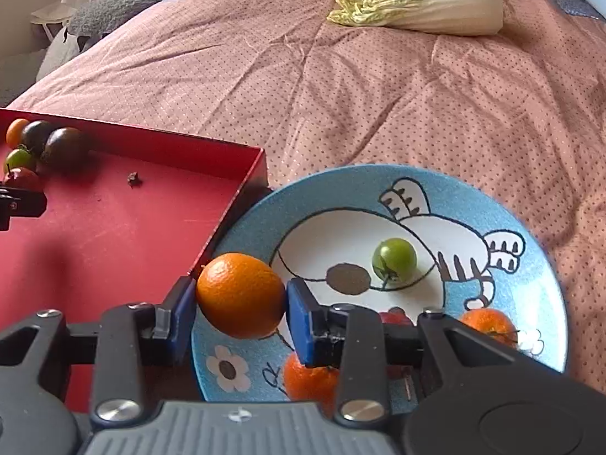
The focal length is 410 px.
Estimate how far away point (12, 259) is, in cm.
27.8
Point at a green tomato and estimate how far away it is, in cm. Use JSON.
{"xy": [394, 262], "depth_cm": 21.3}
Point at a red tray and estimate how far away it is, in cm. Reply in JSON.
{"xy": [105, 244], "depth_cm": 27.6}
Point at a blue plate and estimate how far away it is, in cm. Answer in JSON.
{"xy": [317, 229], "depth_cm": 25.6}
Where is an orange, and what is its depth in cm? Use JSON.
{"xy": [240, 294], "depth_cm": 12.8}
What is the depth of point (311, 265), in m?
0.245
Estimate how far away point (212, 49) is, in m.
0.445
